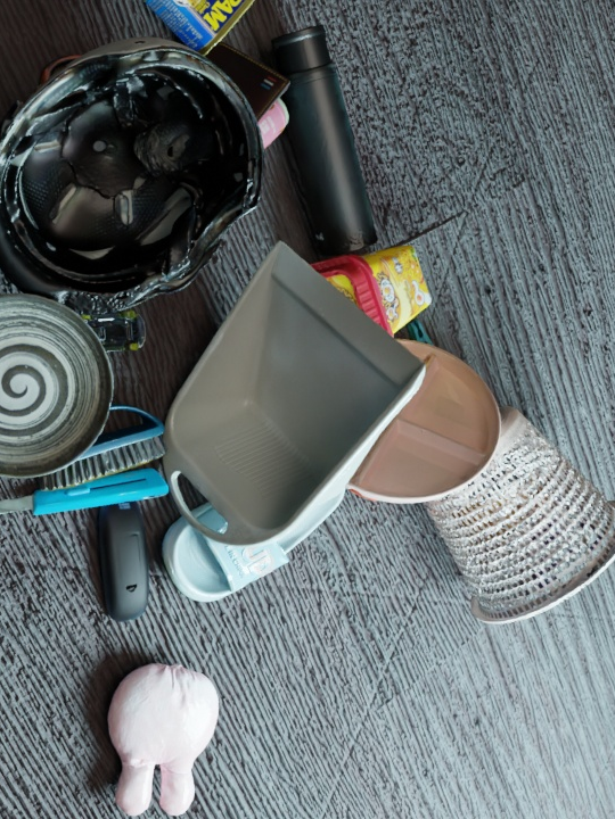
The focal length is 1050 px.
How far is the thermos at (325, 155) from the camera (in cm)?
117.3
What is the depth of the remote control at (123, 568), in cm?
109.7
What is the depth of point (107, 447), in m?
1.033
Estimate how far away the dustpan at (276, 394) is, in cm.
105.6
